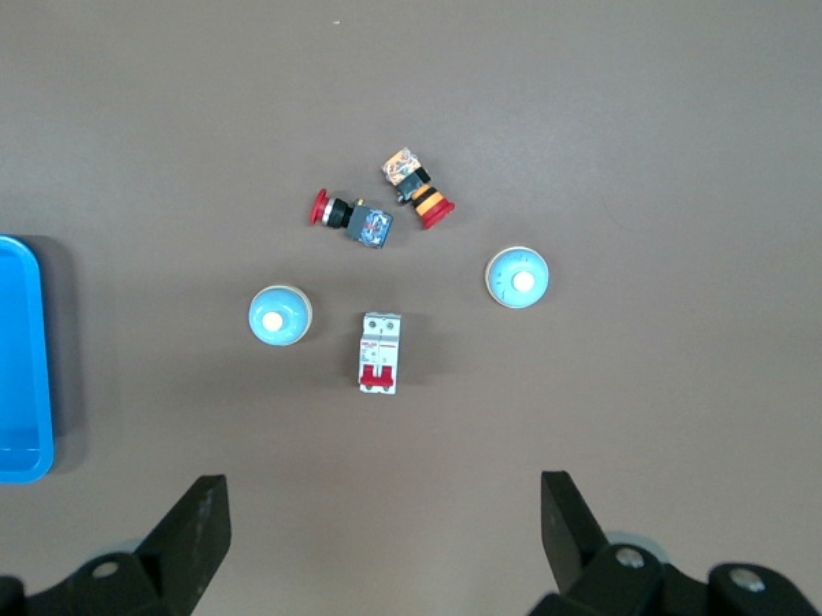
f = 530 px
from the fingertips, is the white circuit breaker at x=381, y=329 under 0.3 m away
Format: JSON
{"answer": false}
